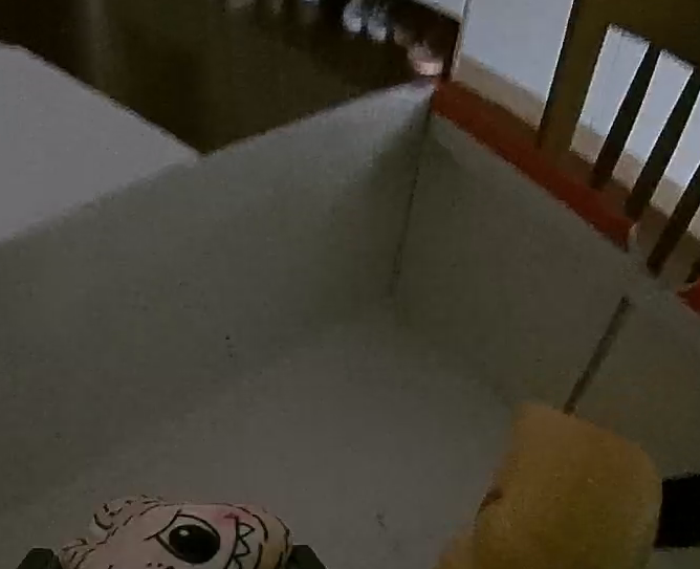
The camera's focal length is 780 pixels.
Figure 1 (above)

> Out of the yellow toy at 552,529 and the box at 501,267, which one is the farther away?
The box.
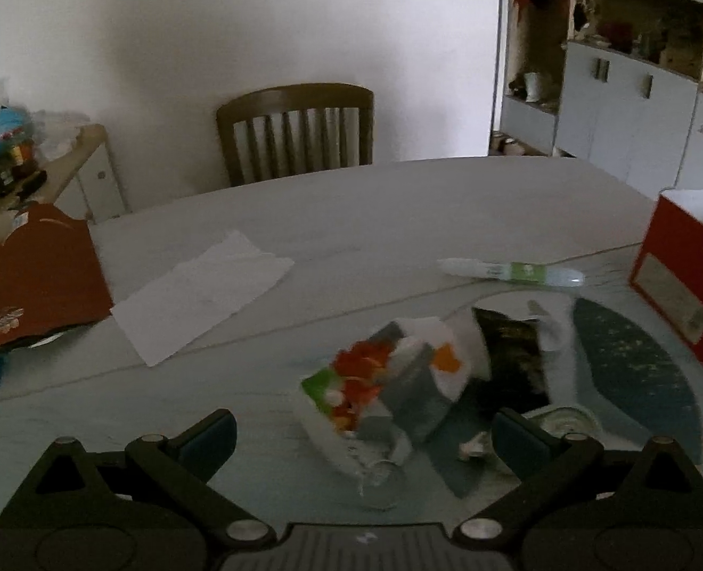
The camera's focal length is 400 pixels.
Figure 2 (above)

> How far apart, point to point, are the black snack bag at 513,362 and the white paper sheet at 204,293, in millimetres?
270 mm.
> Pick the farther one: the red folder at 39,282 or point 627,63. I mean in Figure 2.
Point 627,63.
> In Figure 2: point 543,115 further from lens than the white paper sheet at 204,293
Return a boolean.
True
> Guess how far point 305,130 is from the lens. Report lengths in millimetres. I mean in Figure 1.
245 mm.
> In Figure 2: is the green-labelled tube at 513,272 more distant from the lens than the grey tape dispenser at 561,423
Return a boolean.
True
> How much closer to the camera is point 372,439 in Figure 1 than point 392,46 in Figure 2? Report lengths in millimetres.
759 mm.
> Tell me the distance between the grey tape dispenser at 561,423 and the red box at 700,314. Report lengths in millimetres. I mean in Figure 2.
194 mm.
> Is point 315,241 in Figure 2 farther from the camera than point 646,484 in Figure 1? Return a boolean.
True
